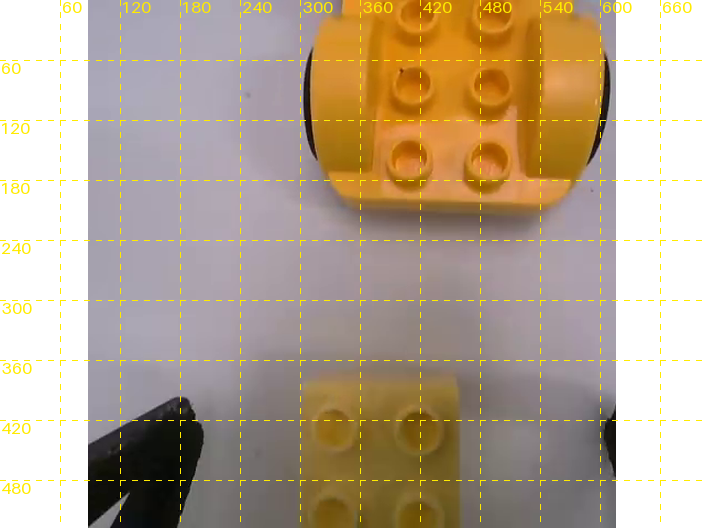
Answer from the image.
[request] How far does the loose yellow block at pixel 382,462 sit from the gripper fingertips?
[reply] 13 millimeters.
